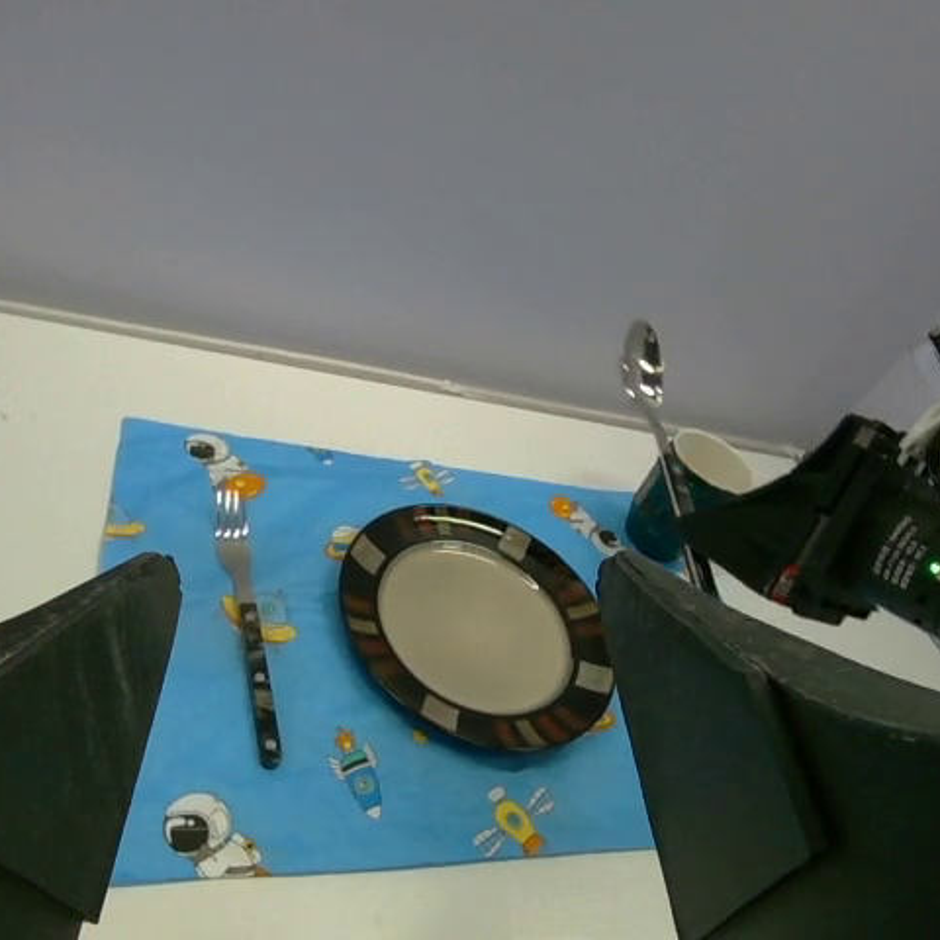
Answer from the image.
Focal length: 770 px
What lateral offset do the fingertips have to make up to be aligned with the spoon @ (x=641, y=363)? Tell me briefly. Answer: Roughly 15.4 cm to the right.
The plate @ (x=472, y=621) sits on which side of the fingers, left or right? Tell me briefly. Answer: For the plate @ (x=472, y=621), it's right.
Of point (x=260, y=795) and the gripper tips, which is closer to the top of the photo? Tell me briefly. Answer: The gripper tips are closer to the top edge than point (x=260, y=795).
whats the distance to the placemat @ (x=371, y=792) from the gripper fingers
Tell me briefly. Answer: 35.9 cm away.
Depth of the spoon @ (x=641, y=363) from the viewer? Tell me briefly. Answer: Looks like 50.6 cm.
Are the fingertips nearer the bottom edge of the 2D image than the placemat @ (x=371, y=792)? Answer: No.
